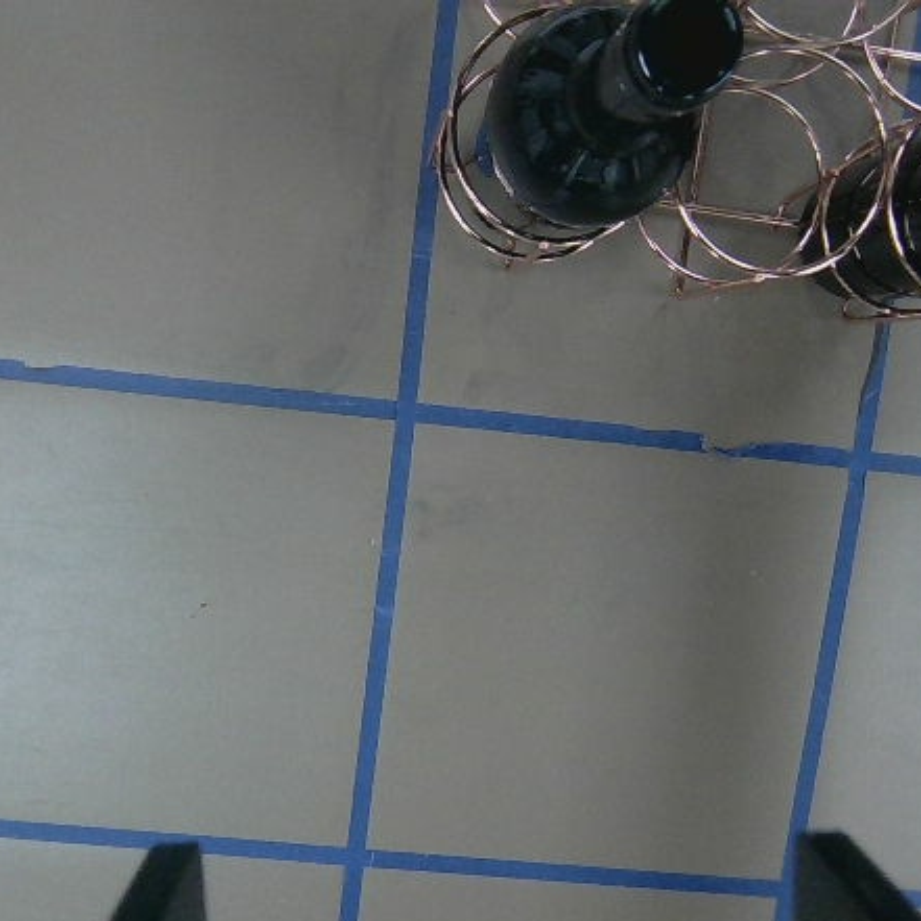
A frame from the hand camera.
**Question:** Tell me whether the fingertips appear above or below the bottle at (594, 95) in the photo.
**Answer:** below

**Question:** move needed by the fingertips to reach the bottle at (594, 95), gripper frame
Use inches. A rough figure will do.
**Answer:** 1 inch to the right, 6 inches up, 5 inches forward

